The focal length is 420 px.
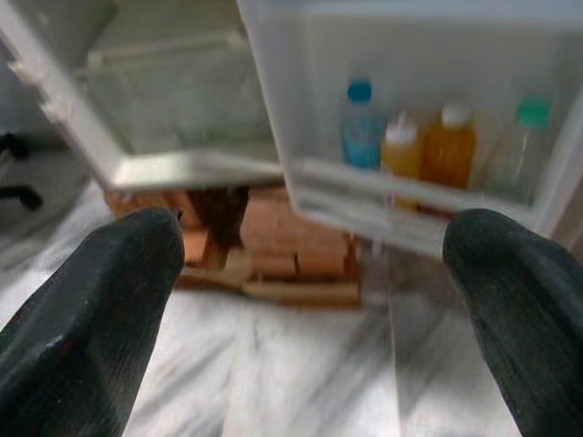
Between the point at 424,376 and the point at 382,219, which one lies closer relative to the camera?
the point at 382,219

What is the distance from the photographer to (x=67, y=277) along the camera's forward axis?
0.07 metres

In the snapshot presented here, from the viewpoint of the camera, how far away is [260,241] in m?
0.83

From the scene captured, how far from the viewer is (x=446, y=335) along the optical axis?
2.702ft

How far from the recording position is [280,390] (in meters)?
0.81

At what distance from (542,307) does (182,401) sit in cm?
87.7

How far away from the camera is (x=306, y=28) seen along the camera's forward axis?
0.49m

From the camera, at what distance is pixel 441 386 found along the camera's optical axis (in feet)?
2.52

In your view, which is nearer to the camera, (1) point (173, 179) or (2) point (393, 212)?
(2) point (393, 212)

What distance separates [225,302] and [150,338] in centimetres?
88.3

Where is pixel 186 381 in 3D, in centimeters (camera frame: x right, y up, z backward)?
(-21.3, -32.9, -85.3)

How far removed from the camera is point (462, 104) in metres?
0.49

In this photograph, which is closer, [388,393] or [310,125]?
[310,125]

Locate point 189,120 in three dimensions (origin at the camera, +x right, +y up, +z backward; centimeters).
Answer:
(-21.0, 20.0, -85.6)

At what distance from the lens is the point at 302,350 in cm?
85.5

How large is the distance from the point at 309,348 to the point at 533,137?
22.76 inches

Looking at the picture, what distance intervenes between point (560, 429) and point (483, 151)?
51.1 cm
